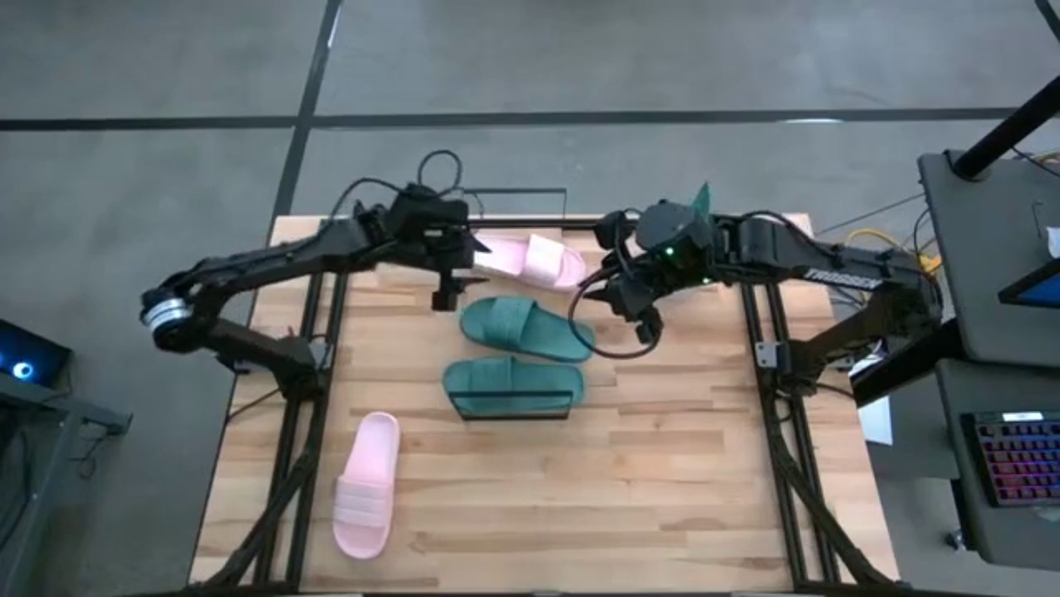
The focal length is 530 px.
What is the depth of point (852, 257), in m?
0.624
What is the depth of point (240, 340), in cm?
78.8
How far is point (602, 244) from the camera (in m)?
0.706
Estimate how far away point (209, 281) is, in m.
0.663
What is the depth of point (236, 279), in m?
0.674
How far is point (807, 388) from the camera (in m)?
0.914
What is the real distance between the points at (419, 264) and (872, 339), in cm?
68.2
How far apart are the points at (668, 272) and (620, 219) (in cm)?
10.0
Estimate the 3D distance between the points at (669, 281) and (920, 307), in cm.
29.9
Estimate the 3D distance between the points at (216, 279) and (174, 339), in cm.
9.4
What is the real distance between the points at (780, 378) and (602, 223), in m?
0.470
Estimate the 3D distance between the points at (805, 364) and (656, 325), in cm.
31.7
